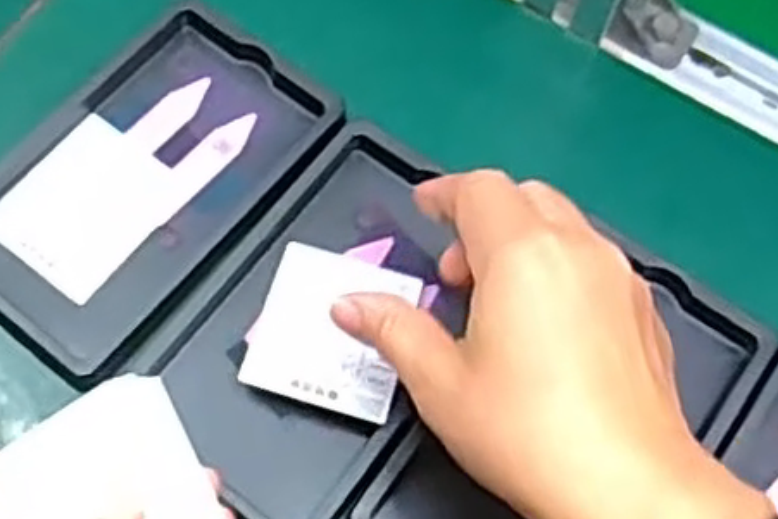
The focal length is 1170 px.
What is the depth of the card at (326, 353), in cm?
44.6
